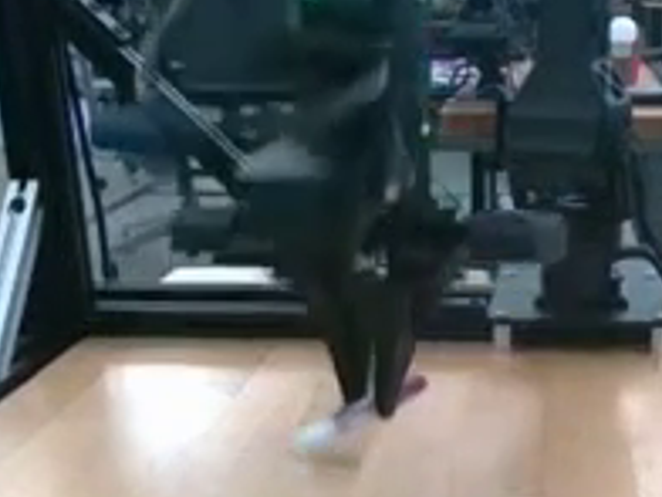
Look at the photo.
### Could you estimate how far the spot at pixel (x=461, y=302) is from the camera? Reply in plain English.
By my estimate, the spot at pixel (x=461, y=302) is 0.846m from the camera.

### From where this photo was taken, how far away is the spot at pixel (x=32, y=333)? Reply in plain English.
Seen from the camera, the spot at pixel (x=32, y=333) lies at a depth of 0.909m.

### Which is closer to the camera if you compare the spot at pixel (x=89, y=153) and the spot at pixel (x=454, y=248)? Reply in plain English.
Between the spot at pixel (x=89, y=153) and the spot at pixel (x=454, y=248), the one more in the foreground is the spot at pixel (x=454, y=248).

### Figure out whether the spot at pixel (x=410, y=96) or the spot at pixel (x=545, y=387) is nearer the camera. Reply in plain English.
In the depth comparison of the spot at pixel (x=545, y=387) and the spot at pixel (x=410, y=96), the closer one is the spot at pixel (x=410, y=96).

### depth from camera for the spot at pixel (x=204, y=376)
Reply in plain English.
The distance from the camera to the spot at pixel (x=204, y=376) is 0.791m.

